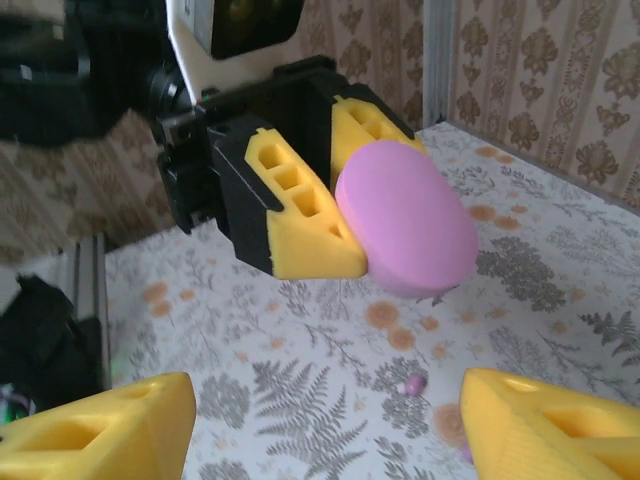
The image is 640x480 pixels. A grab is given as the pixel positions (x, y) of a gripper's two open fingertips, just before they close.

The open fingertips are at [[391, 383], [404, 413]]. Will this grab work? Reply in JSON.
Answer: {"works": false, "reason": "slips"}

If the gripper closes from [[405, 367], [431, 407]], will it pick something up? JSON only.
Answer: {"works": true}

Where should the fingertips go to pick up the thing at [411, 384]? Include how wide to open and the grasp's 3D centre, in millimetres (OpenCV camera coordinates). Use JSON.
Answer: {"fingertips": [[407, 373], [422, 402]], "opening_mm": 33, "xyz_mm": [93, 150, 394]}

